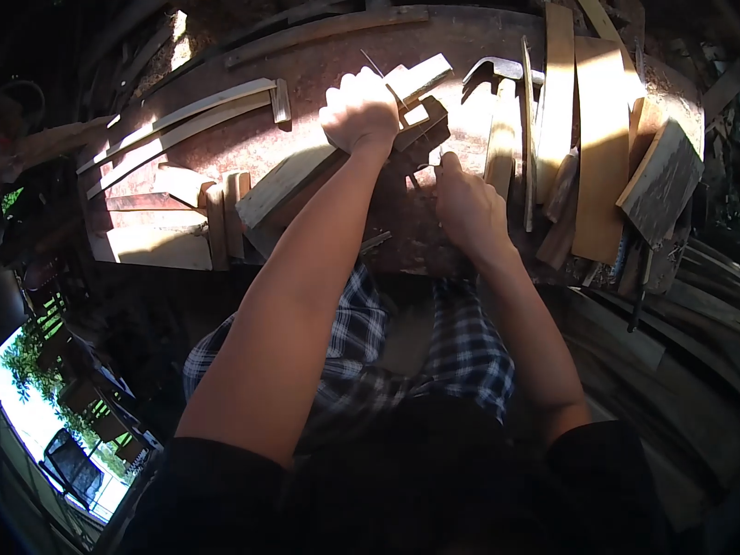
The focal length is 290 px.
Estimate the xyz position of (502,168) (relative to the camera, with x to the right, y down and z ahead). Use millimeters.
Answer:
(193, -161, 365)

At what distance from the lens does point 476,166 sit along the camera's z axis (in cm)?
40.1

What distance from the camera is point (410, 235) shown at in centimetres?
48.8

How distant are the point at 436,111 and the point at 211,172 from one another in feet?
1.57

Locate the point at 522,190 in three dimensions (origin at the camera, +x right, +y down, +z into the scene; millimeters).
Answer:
(245, -141, 396)

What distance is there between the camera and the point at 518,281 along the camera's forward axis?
0.26 metres

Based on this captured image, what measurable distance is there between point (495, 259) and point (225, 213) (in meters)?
0.51

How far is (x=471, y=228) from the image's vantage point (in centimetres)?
27.4

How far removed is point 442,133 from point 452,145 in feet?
0.08

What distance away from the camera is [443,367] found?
1.548 ft

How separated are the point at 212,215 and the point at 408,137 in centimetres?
40.5

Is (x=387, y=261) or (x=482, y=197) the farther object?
(x=387, y=261)

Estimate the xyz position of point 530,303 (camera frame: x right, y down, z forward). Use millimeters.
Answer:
(165, 26, 259)

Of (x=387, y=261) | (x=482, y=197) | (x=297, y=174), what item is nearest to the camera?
(x=482, y=197)

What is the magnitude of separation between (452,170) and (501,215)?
0.237 feet

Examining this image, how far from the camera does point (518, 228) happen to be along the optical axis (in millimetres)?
424

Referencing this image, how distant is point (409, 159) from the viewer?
42.4cm

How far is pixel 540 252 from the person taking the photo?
16.16 inches

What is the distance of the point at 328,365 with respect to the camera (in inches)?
10.38

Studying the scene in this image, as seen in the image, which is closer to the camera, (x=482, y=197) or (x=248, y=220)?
(x=482, y=197)

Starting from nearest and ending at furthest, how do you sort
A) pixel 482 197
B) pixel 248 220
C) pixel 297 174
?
pixel 482 197 → pixel 297 174 → pixel 248 220

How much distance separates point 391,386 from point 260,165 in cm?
46.4

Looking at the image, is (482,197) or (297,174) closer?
(482,197)
